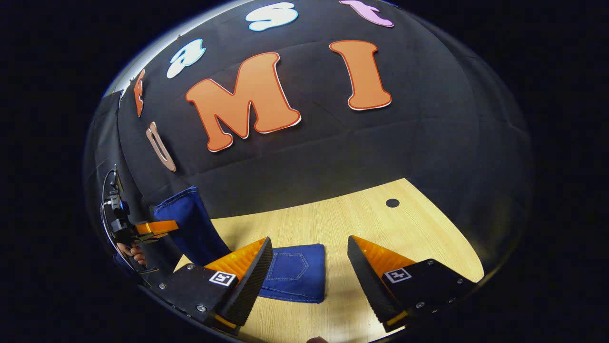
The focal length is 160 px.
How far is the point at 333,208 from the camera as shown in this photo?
610mm

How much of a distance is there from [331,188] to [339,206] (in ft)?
0.309

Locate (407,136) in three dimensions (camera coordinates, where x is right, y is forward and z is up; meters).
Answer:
(0.412, 0.492, 0.176)

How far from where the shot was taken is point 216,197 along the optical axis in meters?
0.648

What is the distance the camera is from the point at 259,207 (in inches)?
27.20

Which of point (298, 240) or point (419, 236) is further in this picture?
point (298, 240)

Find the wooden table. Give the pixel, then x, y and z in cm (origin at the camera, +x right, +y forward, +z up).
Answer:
[380, 224], at (25.4, 44.5, -18.6)

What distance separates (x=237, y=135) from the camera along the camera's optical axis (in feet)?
1.509

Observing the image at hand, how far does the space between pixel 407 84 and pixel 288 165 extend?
0.579 meters

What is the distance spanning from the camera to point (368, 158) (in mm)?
549

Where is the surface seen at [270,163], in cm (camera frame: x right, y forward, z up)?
(-12.6, 53.7, 5.1)

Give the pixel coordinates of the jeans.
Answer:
(190, 224)

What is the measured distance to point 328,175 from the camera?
588 mm

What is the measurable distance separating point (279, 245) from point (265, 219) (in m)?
0.206

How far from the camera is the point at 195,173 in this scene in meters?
0.554

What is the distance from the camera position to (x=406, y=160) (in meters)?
0.565

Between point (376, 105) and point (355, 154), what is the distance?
0.720 ft

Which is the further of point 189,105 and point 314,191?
point 314,191

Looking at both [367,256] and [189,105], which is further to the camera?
[189,105]
